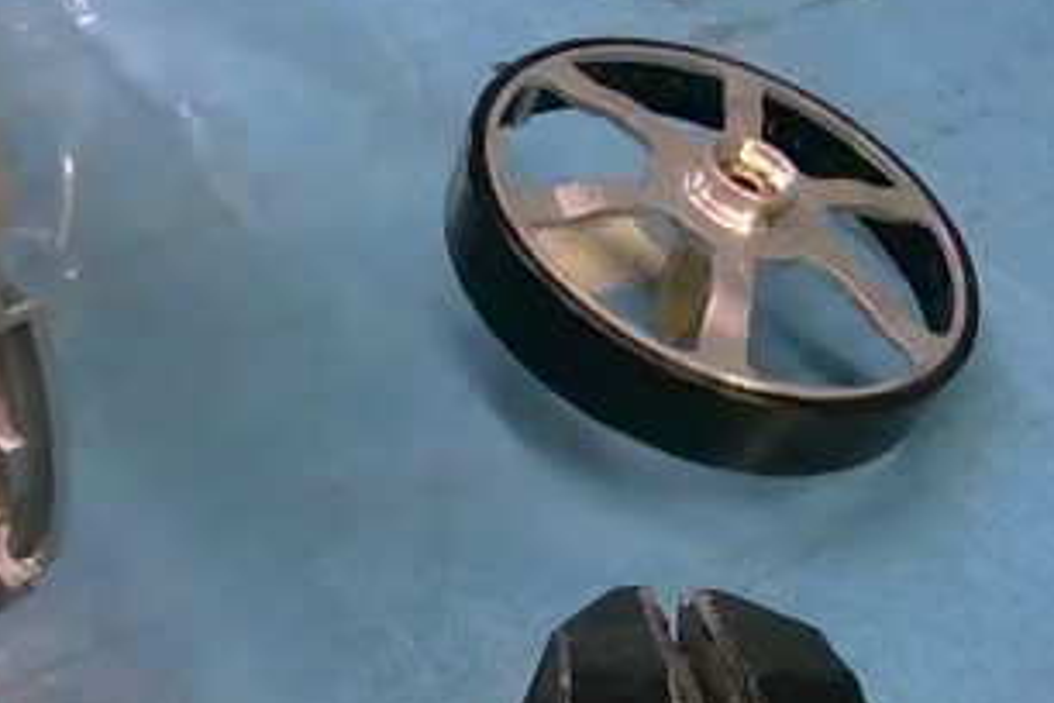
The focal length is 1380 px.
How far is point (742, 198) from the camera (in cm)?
21.2
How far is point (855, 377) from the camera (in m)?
0.223
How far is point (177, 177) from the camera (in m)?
0.264
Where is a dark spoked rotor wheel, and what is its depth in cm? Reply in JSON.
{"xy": [566, 280], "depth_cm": 19.3}
